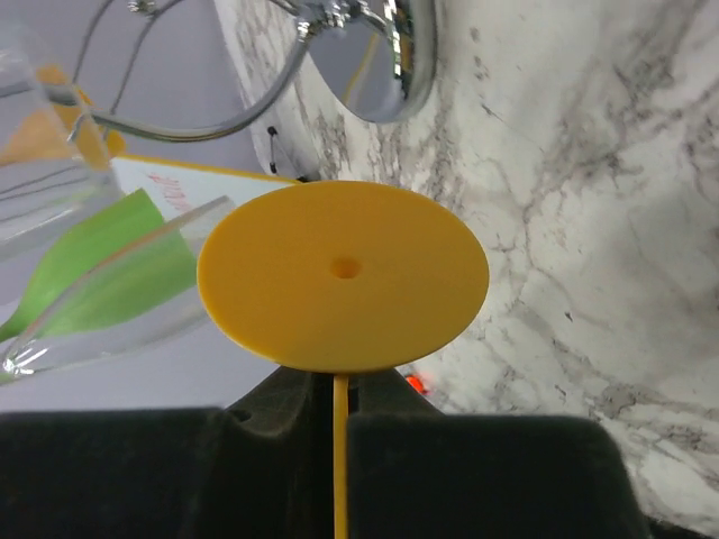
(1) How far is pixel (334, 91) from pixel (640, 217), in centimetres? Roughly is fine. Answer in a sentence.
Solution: The real-world distance between pixel (334, 91) and pixel (640, 217) is approximately 23 cm.
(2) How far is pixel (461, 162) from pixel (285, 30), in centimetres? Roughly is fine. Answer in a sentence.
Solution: The real-world distance between pixel (461, 162) and pixel (285, 30) is approximately 26 cm.
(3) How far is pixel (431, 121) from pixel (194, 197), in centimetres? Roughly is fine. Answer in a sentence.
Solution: The real-world distance between pixel (431, 121) and pixel (194, 197) is approximately 46 cm.
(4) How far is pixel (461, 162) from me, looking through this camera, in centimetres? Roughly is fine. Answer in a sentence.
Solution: The distance from the camera to pixel (461, 162) is 26 cm.
